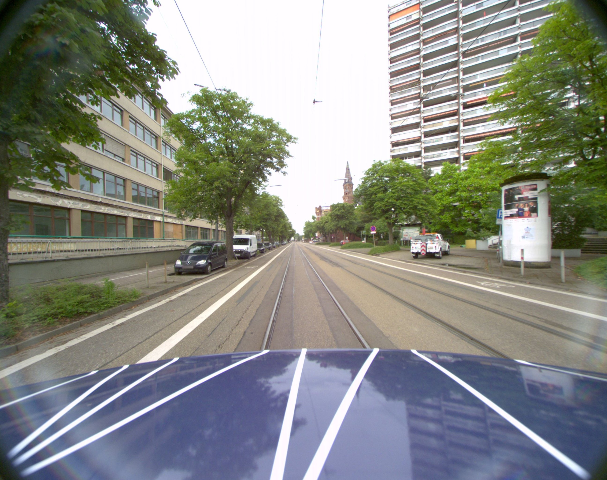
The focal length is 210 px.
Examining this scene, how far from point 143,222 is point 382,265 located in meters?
29.4

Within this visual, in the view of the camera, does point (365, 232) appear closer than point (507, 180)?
No

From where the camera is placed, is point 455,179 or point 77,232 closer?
point 77,232

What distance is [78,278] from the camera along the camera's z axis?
30.3 feet

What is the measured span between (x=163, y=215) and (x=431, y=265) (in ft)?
107

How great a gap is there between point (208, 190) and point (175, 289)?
244 inches

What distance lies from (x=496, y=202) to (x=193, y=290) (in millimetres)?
18482

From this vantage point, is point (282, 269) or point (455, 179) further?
point (455, 179)

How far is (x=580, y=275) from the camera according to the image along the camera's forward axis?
25.7 ft

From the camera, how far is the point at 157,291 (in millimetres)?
7588

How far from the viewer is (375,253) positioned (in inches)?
858

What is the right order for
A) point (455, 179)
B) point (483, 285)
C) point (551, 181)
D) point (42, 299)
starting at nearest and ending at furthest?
point (42, 299), point (483, 285), point (551, 181), point (455, 179)

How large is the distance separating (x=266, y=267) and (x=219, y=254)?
9.74ft

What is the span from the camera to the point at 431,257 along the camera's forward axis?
58.0 feet

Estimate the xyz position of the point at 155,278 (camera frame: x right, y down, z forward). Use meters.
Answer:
(-7.20, 1.75, 10.30)

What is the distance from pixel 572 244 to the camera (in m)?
12.7

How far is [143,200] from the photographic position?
29572 millimetres

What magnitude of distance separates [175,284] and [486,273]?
548 inches

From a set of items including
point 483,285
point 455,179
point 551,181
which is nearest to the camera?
point 483,285

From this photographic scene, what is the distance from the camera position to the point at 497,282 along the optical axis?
823 centimetres

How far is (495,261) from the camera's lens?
43.2 feet

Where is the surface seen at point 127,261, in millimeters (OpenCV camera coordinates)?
(-9876, 1041, 11875)

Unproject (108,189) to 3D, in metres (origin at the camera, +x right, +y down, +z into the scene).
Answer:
(-21.91, -5.84, 23.73)
